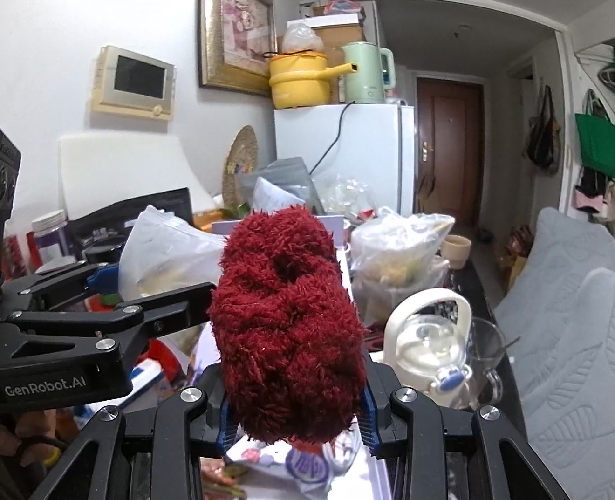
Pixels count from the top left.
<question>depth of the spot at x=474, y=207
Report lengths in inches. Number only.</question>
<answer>132.9</answer>
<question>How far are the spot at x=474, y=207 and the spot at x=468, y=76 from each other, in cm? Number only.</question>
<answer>175.7</answer>
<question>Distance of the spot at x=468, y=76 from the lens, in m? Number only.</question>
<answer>2.741</answer>
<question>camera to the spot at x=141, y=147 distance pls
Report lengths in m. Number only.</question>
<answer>0.543</answer>
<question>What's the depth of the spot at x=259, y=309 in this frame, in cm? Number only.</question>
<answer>8.0</answer>
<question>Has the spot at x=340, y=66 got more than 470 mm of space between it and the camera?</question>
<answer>Yes</answer>
